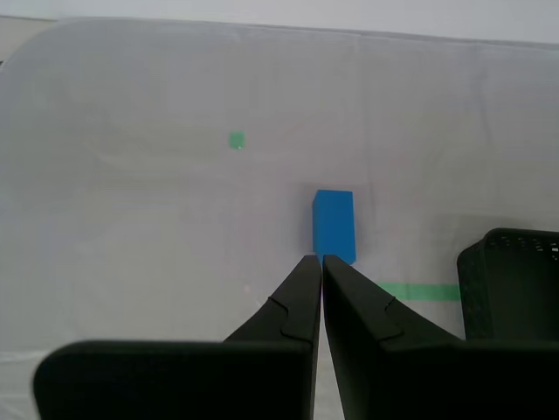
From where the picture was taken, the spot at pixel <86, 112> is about 43.2 centimetres away.
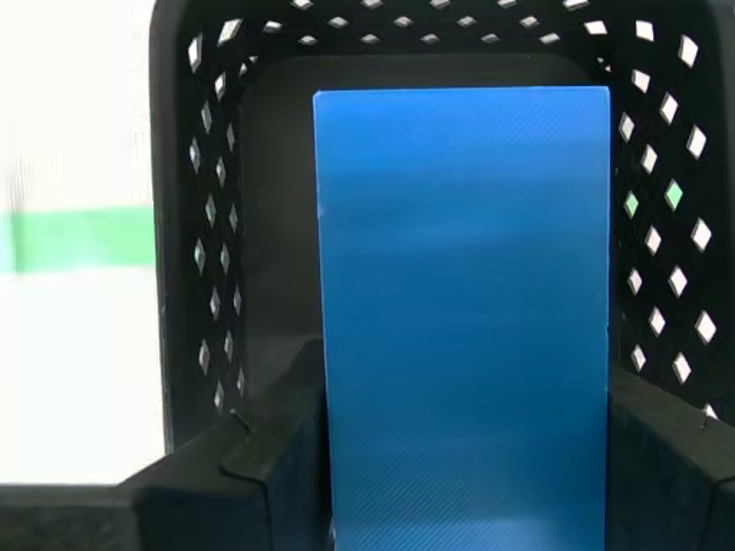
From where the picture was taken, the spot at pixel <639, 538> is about 7.1 centimetres away.
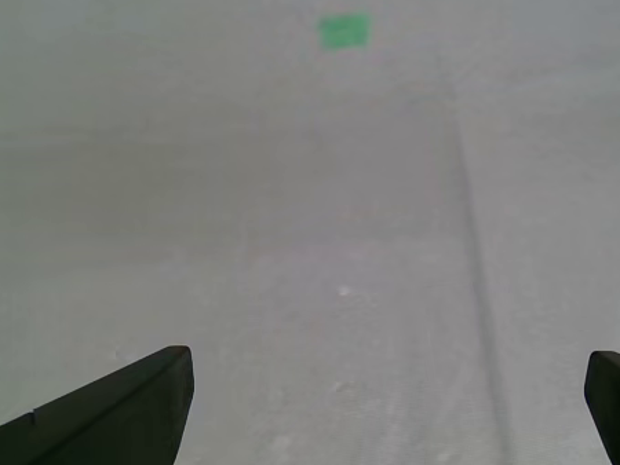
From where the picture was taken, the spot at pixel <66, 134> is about 29.9 centimetres away.
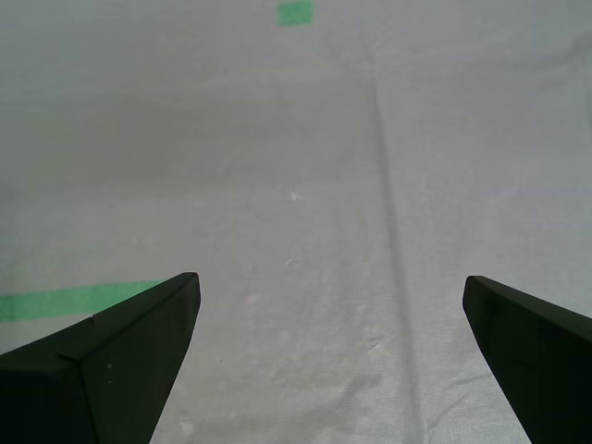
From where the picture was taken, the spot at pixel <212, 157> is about 26.6 centimetres away.
